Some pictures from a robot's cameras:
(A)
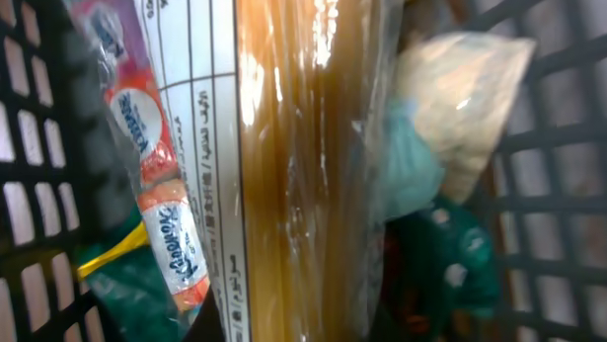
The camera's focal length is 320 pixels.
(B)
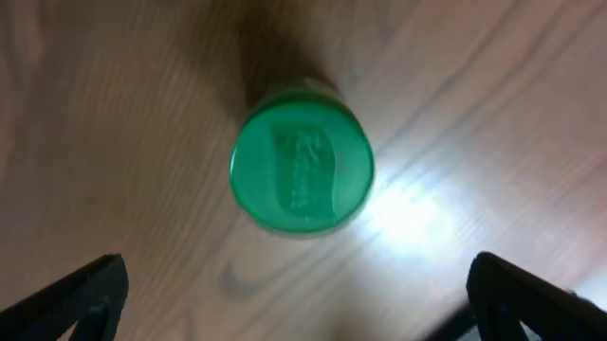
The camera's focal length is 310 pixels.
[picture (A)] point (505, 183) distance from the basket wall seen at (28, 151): 26.4 centimetres
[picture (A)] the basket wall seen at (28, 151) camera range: 15.4 centimetres
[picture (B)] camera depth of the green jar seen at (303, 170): 13.5 centimetres
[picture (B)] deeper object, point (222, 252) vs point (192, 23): Point (222, 252)
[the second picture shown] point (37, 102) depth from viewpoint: 20.7 centimetres
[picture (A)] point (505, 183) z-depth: 19.9 centimetres
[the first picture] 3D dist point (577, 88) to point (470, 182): 6.8 centimetres
